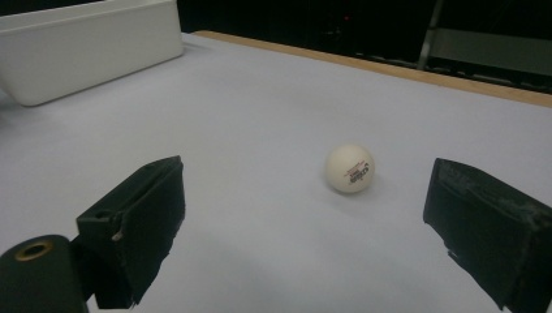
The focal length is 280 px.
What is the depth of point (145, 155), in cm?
28.8
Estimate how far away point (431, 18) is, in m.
1.557
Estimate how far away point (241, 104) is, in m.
0.368
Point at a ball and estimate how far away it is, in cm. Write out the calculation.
Position in the image: (350, 168)
Edges: (324, 168), (374, 168)
Apparent size = 374 − 324 = 50 px
True size ≈ 3.8 cm
Distance from the camera = focal length × true size / apparent size = 280 × 3.8 / 50 = 21.3 cm
